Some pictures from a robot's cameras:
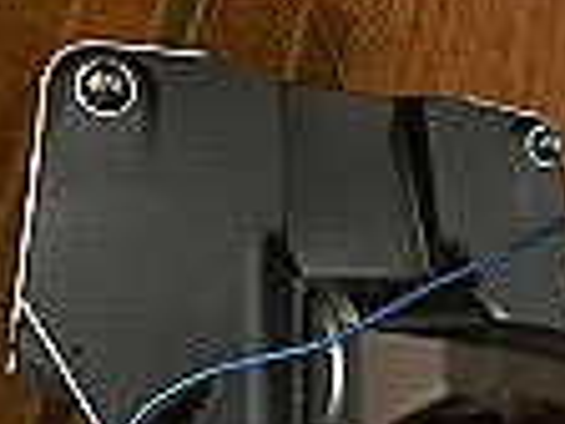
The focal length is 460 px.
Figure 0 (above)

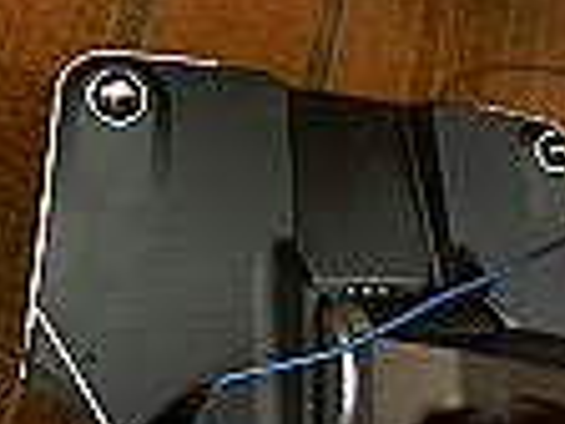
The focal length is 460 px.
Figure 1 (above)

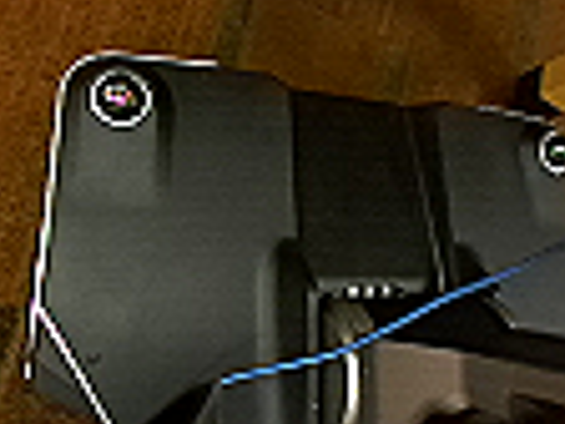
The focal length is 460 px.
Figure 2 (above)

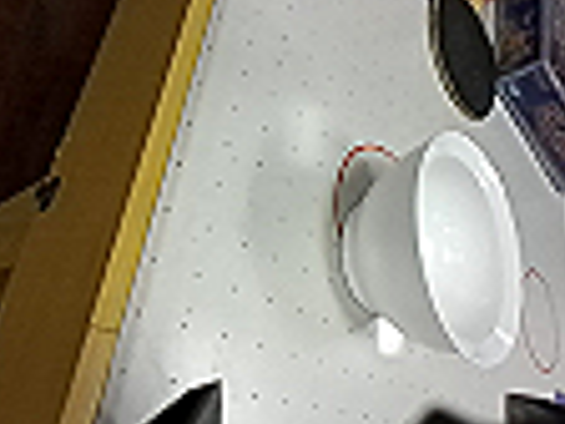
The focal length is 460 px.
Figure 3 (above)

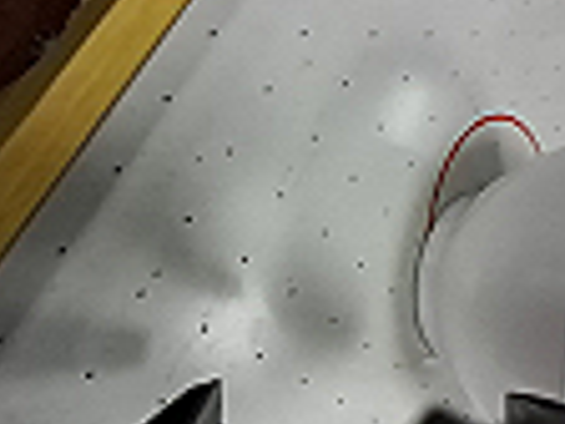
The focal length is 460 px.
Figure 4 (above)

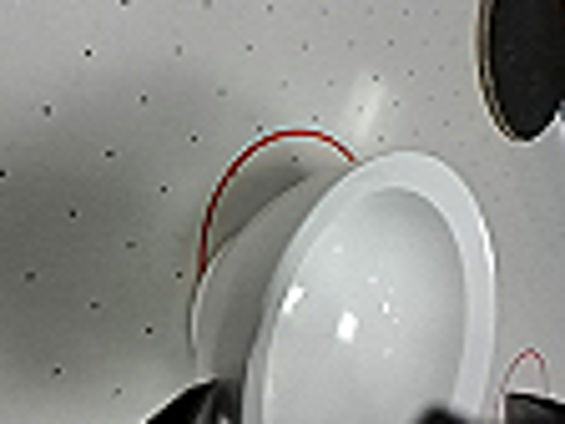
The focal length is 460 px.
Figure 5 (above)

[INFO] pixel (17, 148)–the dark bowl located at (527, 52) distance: 37.2cm
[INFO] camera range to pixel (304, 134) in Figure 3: 31.6cm
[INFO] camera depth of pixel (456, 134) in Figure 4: 22.2cm
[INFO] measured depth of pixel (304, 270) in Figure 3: 29.4cm
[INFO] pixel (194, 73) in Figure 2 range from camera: 46.0cm
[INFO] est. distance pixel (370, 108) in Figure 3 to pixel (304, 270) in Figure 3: 16.3cm
